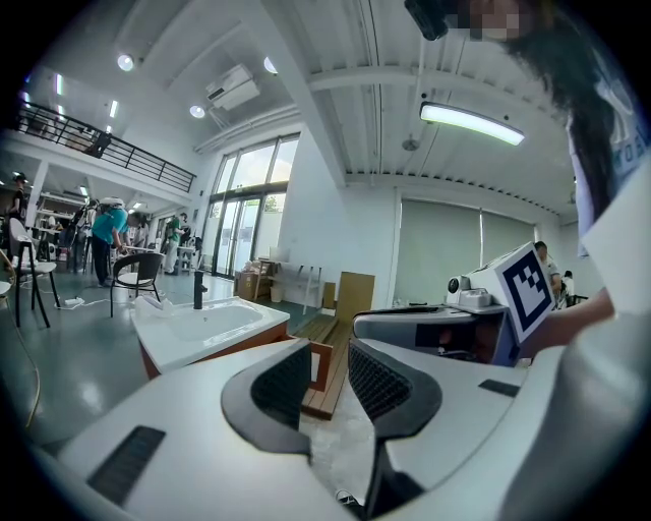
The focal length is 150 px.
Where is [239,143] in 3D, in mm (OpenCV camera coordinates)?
(-2964, -4035, 3953)

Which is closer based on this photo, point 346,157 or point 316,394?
point 316,394

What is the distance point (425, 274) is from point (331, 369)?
7.391ft

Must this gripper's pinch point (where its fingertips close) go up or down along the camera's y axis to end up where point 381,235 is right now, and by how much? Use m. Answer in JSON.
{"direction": "up", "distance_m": 0.560}

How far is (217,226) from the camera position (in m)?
4.152

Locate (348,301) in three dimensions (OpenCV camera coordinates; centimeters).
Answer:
(35.8, 66.4, 265.8)

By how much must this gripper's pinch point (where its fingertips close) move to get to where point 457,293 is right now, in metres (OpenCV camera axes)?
(0.129, -0.022, 0.024)

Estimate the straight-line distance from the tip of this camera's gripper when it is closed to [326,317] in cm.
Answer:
253.5

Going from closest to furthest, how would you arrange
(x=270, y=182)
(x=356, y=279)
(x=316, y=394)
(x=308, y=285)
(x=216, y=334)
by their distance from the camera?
(x=216, y=334), (x=316, y=394), (x=308, y=285), (x=356, y=279), (x=270, y=182)

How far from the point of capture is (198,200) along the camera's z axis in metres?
4.161

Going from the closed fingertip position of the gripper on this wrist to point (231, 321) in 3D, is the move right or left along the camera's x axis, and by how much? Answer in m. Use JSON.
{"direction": "left", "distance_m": 0.496}

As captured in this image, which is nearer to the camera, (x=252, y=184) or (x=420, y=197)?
(x=420, y=197)

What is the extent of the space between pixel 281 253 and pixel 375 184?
83.55 inches

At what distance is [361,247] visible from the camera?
269.3 cm

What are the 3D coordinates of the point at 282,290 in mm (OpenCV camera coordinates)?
(-858, 494, 2793)

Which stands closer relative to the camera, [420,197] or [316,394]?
[316,394]

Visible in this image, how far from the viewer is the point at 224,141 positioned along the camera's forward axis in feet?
13.142

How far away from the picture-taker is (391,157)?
81.72 inches

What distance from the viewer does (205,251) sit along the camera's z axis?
426.5 centimetres

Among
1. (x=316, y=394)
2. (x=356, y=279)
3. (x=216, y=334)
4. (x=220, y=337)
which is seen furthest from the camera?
(x=356, y=279)

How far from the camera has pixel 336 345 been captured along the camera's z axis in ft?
5.639

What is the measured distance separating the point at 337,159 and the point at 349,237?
133.1cm

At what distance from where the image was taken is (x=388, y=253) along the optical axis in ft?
8.413

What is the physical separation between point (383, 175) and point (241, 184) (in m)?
4.019

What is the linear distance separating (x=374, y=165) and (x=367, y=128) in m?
0.820

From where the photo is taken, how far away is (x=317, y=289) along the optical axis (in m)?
2.716

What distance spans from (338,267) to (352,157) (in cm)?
194.2
